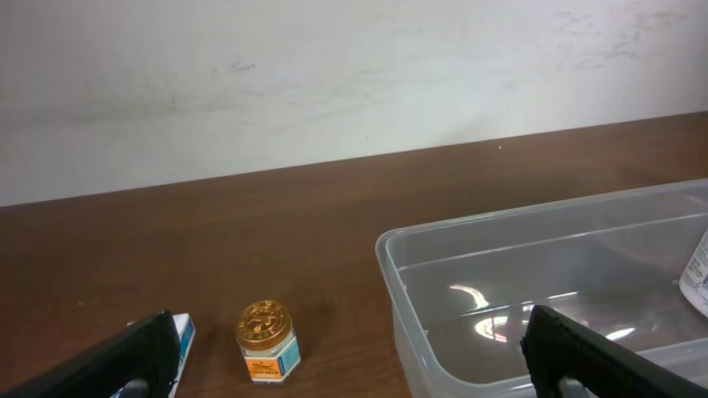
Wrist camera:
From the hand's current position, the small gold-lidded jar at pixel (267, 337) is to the left.
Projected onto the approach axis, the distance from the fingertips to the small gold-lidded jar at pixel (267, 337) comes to 10.8 centimetres.
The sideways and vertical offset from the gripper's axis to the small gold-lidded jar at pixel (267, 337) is 6.0 centimetres left and 12.1 centimetres down.
